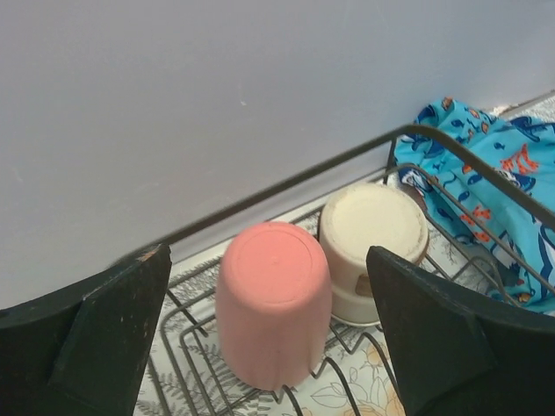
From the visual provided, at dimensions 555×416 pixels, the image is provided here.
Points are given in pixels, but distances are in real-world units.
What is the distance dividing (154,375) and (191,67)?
0.22 metres

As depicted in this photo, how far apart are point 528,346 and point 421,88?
342 mm

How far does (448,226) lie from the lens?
1.084 feet

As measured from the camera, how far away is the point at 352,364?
0.863 feet

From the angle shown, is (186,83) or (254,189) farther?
(254,189)

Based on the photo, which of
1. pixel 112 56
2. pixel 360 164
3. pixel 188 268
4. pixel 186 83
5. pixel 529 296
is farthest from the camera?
pixel 360 164

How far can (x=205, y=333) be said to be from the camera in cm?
27.8

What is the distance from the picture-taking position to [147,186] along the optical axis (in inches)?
10.14

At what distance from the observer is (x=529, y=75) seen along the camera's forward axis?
0.44 m

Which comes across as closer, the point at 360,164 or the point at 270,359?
the point at 270,359

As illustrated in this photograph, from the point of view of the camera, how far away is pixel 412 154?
382 mm

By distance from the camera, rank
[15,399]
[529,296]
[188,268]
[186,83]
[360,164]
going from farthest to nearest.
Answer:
[360,164], [188,268], [529,296], [186,83], [15,399]

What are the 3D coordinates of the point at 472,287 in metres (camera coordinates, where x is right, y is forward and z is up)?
(0.169, 0.298, -0.069)

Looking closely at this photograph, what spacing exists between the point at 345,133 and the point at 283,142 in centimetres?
7.2

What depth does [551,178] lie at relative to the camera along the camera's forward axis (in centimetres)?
33.2

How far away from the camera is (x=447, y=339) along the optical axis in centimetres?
8.4

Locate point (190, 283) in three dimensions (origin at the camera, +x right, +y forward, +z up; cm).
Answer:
(-7.8, 30.4, -6.8)

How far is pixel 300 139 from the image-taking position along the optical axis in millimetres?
309

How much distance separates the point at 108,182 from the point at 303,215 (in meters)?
0.18

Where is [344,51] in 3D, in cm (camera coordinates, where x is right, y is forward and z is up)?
(5.3, 27.1, 12.3)

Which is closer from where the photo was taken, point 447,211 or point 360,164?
point 447,211

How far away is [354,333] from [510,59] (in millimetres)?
359
